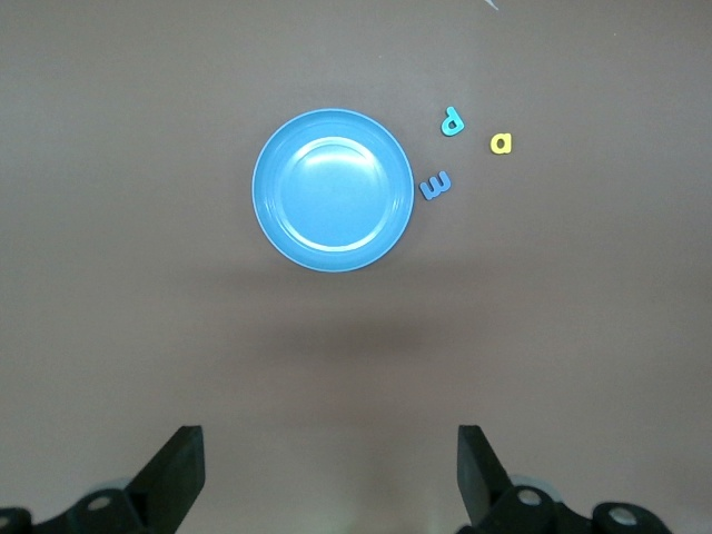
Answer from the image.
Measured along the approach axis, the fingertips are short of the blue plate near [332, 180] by 39.3cm.
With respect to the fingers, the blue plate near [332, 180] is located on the left.
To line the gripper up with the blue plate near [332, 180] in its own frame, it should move 2.5cm left and 14.3cm up.
